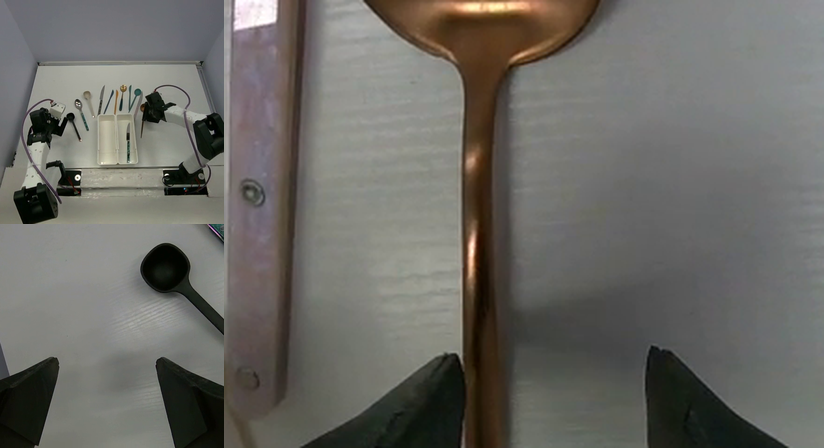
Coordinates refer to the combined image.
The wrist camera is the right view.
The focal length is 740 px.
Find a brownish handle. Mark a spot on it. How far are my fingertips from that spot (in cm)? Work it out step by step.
Where the fingertips would meet: at (554, 368), depth ≈ 14.9 cm
Brownish handle: at (258, 157), depth ≈ 15.3 cm
Forward = object depth − fingertip depth = 15.3 − 14.9 = 0.4 cm
Right of the fingertips ≈ -6.2 cm
Down from the fingertips ≈ -4.3 cm
Straight-line distance = √(forward² + right² + down²) = √(0.4² + (-6.2)² + (-4.3)²) = 7.6 cm
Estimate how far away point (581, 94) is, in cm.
13.9
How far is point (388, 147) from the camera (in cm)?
15.0
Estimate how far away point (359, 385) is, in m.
0.17
